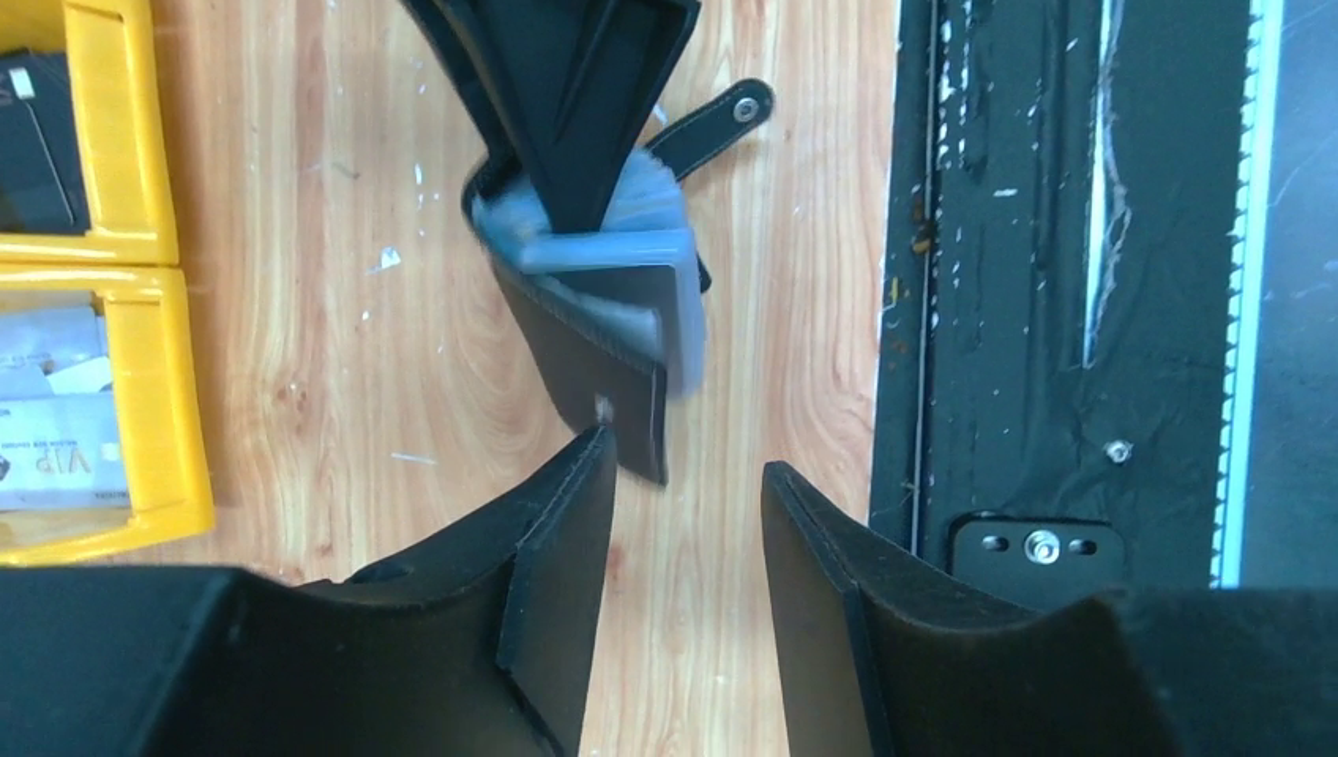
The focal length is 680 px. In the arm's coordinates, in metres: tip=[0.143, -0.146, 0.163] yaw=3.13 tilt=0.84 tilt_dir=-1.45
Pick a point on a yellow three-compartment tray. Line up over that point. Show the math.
Yellow three-compartment tray: pixel (114, 261)
Where the gripper would land: (731, 412)
Offset right in the picture ≈ -0.255 m
Offset up in the picture ≈ 0.059 m
Picture right, in the arm's axes = (cos(yaw), sin(yaw)) = (cos(3.13), sin(3.13)) = (-1.000, 0.012)
Picture up, in the arm's axes = (-sin(yaw), cos(yaw)) = (-0.012, -1.000)
Move = offset right · picture right + offset up · picture up = -0.255 · (-1.000, 0.012) + 0.059 · (-0.012, -1.000) = (0.254, -0.062) m
Goal = tip + move = (0.143, -0.146) + (0.254, -0.062) = (0.397, -0.208) m
Distance to move = √(0.254² + (-0.062)²) = 0.261 m
Lined up before the move (within 0.02 m)? 0.261 ≥ 0.02, so no
